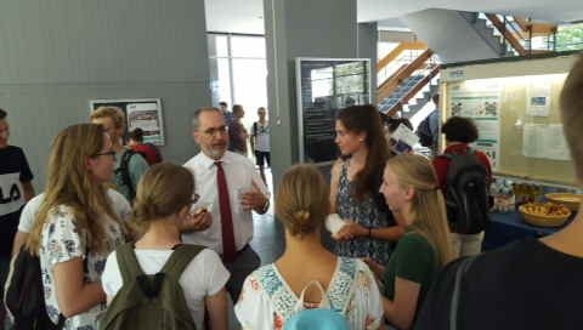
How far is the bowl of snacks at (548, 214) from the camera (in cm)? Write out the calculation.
Edges: (519, 213), (571, 213)
True size: about 37.4 cm
Size in pixels = 571 - 519 = 52 px
Focal length: about 410 px
Distance from the camera = focal length * true size / size in pixels = 410 * 37.4 / 52 = 294.9 cm
